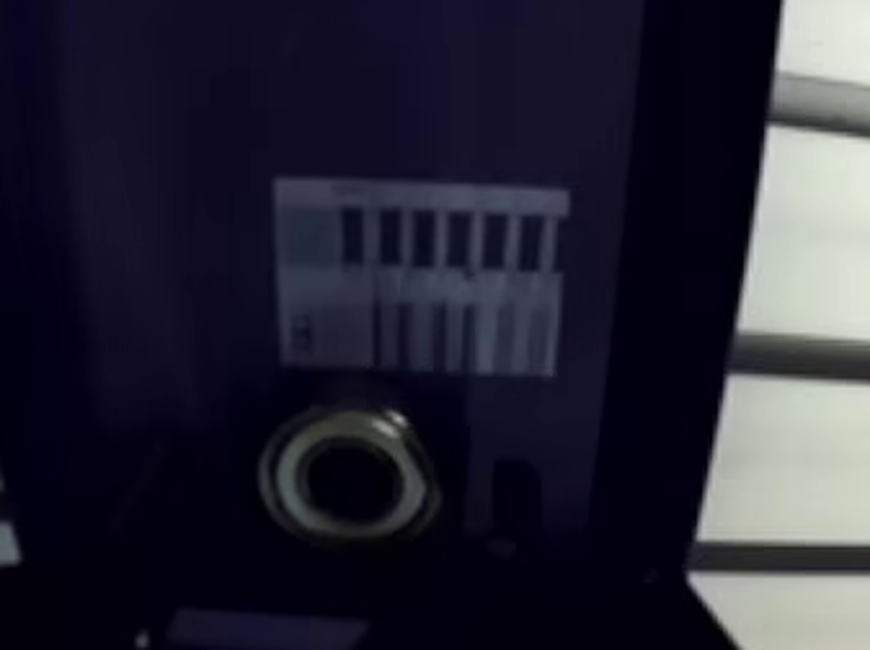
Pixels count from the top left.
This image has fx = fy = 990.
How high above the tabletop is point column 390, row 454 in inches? Its height is 0.7 inches.
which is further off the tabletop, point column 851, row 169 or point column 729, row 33 Point column 729, row 33 is higher.
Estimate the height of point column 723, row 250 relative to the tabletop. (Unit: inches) It's 1.0 inches up.
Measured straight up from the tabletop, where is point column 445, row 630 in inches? It's 3.3 inches up.
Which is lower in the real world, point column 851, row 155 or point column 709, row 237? Point column 851, row 155 is lower.
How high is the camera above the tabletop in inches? It's 6.5 inches up.
